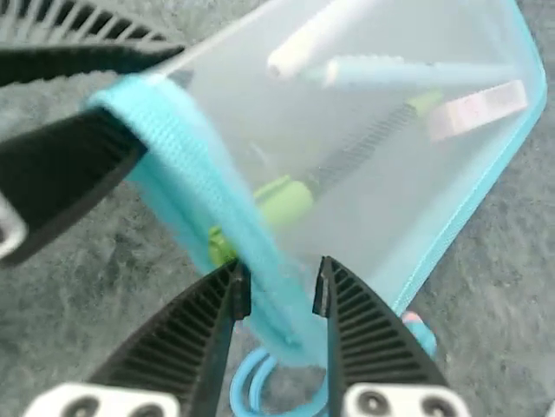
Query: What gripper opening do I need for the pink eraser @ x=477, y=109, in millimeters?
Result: about 18 mm
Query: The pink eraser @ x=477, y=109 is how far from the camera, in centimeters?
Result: about 21.8 cm
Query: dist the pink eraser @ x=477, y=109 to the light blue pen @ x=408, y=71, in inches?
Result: about 1.9 in
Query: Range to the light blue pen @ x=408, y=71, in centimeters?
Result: about 20.2 cm
